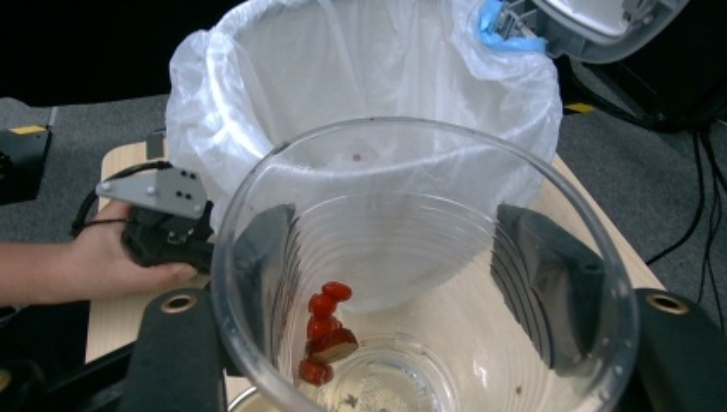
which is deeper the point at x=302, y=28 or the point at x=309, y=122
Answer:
Probably the point at x=309, y=122.
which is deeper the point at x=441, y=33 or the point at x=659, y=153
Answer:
Probably the point at x=659, y=153.
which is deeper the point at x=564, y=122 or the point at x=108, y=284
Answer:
Probably the point at x=564, y=122.
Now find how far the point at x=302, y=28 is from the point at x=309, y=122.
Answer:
They're about 3.9 inches apart.
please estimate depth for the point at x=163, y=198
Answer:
Roughly 11.1 inches.
